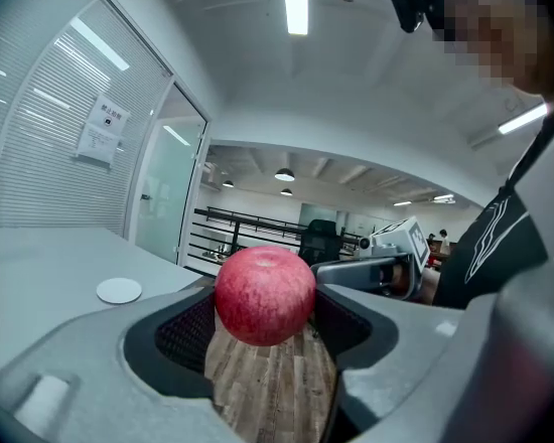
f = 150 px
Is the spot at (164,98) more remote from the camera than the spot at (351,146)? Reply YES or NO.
NO
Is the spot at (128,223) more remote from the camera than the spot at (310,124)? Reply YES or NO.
NO
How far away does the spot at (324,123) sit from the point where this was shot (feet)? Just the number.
6.6
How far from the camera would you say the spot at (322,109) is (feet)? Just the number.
6.6
